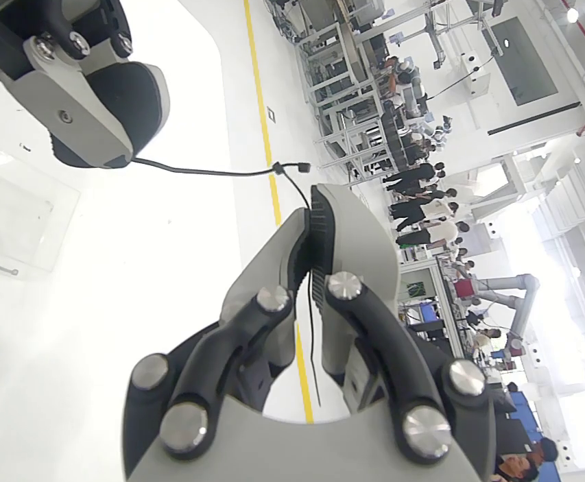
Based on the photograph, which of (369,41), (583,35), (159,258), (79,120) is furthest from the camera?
(583,35)

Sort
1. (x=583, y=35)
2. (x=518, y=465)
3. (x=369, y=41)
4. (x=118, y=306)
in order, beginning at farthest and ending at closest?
(x=583, y=35), (x=369, y=41), (x=518, y=465), (x=118, y=306)

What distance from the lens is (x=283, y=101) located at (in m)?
3.228

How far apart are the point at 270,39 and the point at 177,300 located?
3612mm

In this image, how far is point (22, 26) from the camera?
106 millimetres

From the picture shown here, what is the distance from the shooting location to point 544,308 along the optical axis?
235.60 inches

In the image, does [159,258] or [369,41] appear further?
[369,41]

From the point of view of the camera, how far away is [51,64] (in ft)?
0.370

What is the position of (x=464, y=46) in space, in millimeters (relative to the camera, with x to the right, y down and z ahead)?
(3103, -3438, 5371)

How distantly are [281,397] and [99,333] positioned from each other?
1.777m

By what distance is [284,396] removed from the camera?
199.6 cm

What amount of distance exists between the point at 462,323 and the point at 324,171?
2137 millimetres

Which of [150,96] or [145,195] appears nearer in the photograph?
[150,96]

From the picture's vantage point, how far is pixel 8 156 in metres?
0.326

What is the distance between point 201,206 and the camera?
60.7 cm

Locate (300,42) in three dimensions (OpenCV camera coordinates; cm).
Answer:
(13.0, -252.2, 391.3)

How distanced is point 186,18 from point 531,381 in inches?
292.54

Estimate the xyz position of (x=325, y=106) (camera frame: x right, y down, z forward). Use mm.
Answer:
(484, -1790, 4221)

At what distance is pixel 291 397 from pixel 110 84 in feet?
7.129

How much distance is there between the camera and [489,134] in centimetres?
561.4

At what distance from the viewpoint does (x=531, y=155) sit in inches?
232.68

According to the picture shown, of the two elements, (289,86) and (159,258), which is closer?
(159,258)

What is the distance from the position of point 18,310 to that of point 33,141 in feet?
0.611
